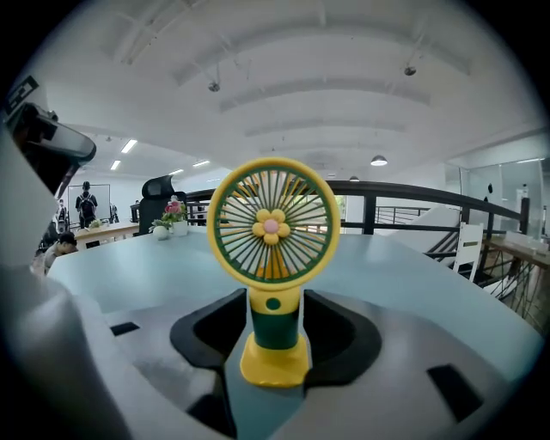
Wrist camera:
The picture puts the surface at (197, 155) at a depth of 2.5 m.
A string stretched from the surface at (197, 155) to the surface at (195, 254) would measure 3.2 m.
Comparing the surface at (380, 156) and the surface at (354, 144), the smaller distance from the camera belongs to the surface at (380, 156).
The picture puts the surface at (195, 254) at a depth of 0.3 m.
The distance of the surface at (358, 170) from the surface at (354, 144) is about 1.5 m.
